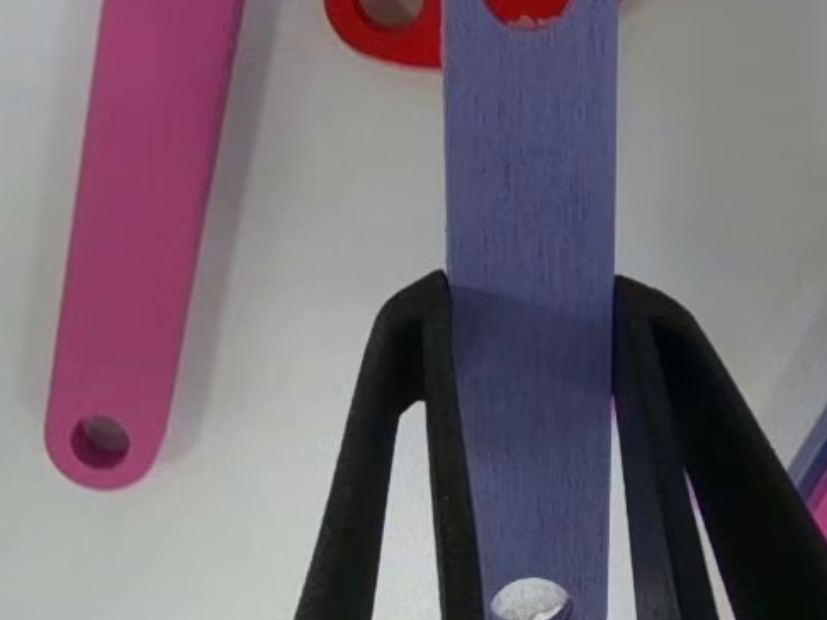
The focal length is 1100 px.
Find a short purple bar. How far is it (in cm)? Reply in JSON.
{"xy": [532, 201], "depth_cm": 11.7}
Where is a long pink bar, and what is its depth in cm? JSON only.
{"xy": [162, 114], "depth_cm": 15.4}
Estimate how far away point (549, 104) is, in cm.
11.3
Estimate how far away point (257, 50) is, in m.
0.158
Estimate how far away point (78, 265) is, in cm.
16.1
